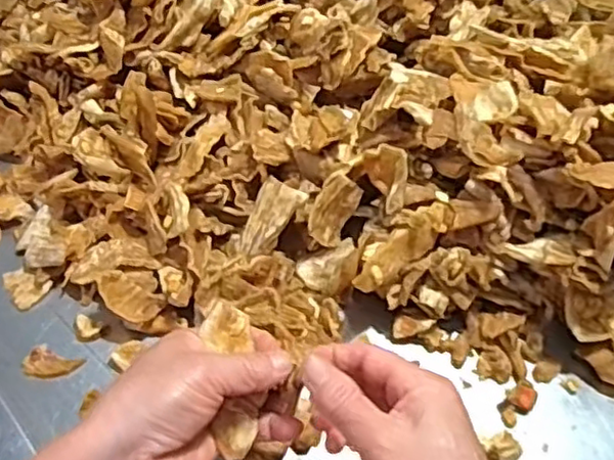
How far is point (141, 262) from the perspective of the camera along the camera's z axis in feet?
1.645

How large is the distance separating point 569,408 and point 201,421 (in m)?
0.312

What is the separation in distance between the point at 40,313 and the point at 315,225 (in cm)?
22.7

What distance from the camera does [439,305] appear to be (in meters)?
0.531

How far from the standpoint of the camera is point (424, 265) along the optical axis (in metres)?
0.525

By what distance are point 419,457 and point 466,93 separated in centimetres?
33.1

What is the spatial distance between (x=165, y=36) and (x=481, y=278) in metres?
0.326

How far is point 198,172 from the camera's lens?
1.736 feet

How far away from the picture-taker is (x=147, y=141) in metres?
0.528

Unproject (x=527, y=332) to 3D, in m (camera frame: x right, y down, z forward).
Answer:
(0.163, 0.073, 0.562)

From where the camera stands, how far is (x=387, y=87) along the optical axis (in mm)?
542

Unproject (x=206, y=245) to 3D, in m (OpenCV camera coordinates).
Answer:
(-0.082, 0.010, 0.507)

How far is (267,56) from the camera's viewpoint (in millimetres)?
565

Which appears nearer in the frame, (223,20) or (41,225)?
(41,225)

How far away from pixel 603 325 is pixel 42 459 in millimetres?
417

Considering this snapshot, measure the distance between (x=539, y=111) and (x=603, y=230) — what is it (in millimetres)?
93

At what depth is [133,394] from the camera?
337mm

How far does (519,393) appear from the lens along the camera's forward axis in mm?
534

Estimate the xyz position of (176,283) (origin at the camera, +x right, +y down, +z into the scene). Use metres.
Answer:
(-0.102, 0.039, 0.490)
